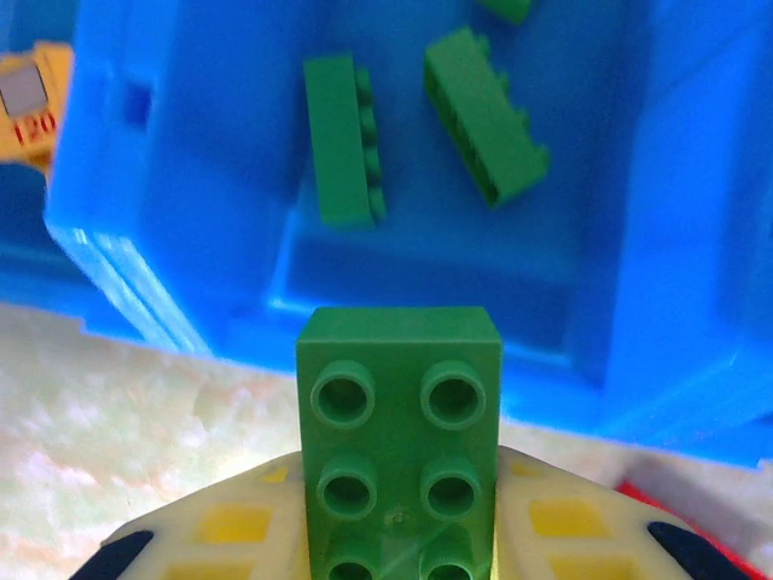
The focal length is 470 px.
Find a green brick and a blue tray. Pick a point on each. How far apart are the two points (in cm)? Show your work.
Green brick: pixel (399, 383), depth ≈ 7.5 cm
Blue tray: pixel (623, 278), depth ≈ 15.3 cm
Offset in the image plane ≈ 7.7 cm
Depth offset = 15.3 - 7.5 = 7.8 cm
Total distance = sqrt(offset in the image plane^2 + depth offset^2) = sqrt(7.7^2 + 7.8^2) = 11.0 cm
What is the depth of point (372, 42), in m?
0.209
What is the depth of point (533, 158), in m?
0.175
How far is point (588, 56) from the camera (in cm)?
20.0
